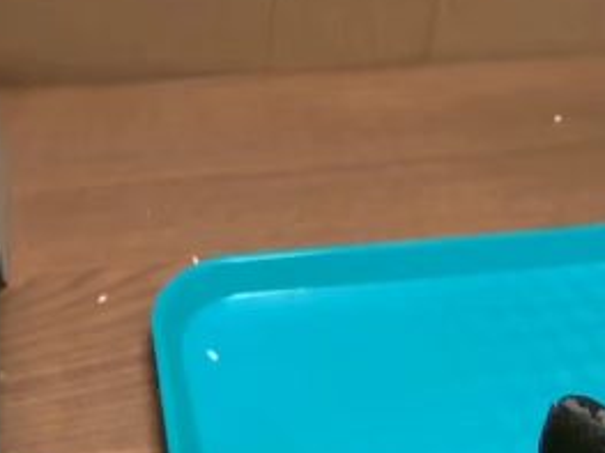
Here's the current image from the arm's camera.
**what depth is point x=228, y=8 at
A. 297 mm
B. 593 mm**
B

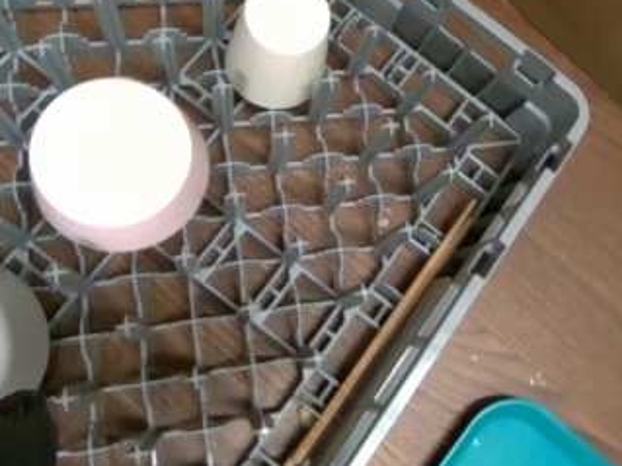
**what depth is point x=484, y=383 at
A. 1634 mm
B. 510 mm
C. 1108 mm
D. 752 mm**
B

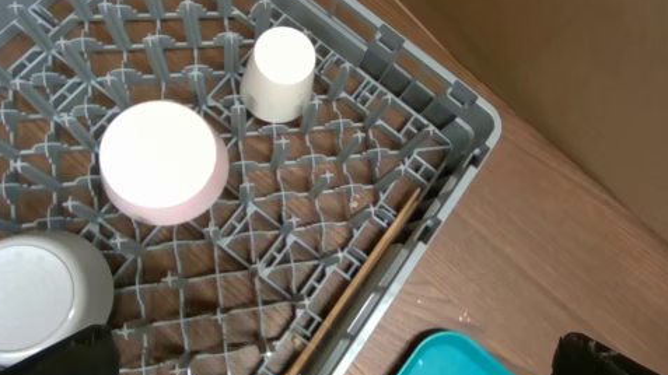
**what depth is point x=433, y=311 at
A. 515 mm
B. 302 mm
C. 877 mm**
A

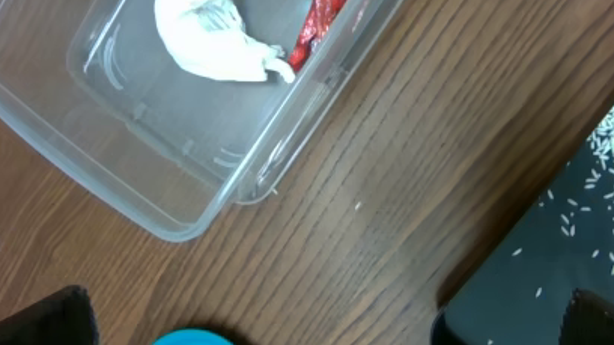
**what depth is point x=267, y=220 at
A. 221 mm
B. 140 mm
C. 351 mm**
C

